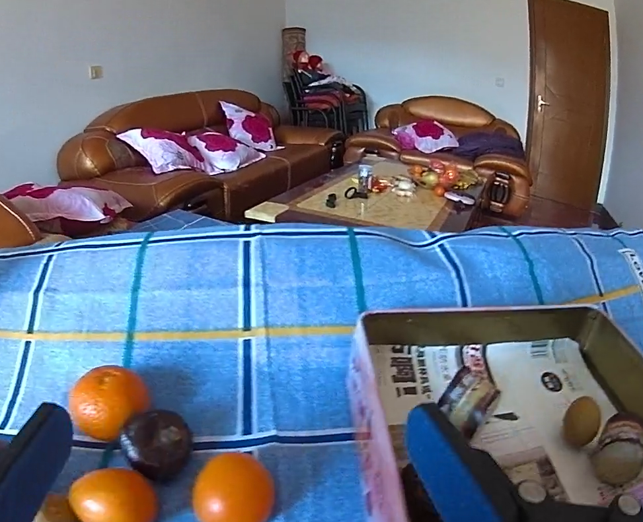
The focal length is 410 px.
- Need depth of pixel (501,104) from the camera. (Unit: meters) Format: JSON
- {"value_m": 3.626}
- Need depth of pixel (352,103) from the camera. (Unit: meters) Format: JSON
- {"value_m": 3.837}
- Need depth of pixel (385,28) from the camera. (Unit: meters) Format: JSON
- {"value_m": 3.732}
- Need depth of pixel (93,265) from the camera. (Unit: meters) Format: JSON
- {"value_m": 0.265}
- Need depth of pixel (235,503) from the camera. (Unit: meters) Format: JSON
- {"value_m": 0.145}
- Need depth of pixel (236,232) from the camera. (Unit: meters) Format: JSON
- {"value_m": 0.301}
